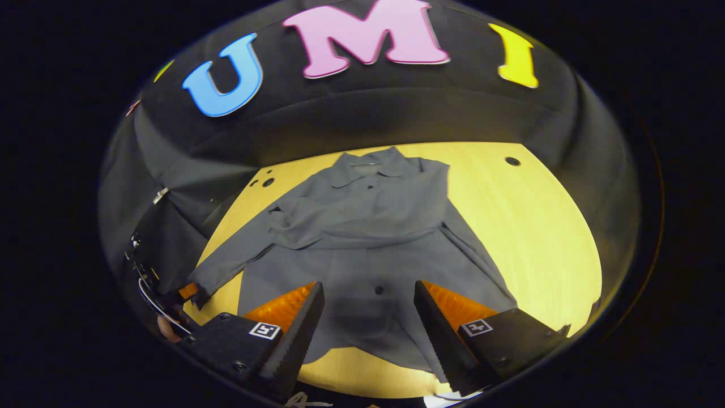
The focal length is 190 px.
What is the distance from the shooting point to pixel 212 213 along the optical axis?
665 millimetres

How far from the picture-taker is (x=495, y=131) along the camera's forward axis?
1.452 ft

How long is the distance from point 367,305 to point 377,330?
0.051m

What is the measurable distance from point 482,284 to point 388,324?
16.3cm

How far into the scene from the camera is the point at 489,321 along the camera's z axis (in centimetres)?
5.9

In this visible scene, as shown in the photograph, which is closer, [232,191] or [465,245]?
[465,245]

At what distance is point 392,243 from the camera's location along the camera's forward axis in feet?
1.032

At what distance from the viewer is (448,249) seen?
0.285 metres

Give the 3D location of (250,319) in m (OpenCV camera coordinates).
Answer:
(-0.061, 0.068, 0.065)

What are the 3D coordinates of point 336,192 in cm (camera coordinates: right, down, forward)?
(-7.3, -4.7, 47.2)

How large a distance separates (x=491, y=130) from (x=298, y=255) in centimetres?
70.7

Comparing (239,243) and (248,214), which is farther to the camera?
(248,214)

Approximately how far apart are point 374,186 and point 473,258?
11.94 inches

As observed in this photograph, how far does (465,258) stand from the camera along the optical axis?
0.866ft

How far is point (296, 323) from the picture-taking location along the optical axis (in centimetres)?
7.7

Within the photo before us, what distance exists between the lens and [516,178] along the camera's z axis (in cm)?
35.8

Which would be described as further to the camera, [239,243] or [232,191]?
[232,191]
